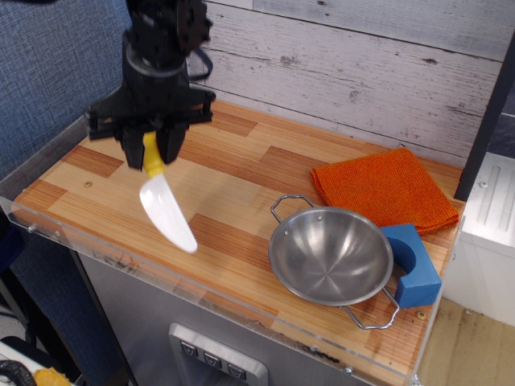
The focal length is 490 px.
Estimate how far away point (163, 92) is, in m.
0.36
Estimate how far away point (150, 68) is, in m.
0.33
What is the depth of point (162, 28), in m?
0.31
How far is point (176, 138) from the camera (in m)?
0.40
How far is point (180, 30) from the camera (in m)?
0.31
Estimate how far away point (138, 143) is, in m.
0.39
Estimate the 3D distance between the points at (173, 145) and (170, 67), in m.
0.09
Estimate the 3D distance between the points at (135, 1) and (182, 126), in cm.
10.5
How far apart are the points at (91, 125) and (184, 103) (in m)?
0.07
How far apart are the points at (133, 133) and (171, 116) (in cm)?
3.7
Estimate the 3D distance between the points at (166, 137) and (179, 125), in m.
0.02
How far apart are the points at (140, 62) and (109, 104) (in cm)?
5.0
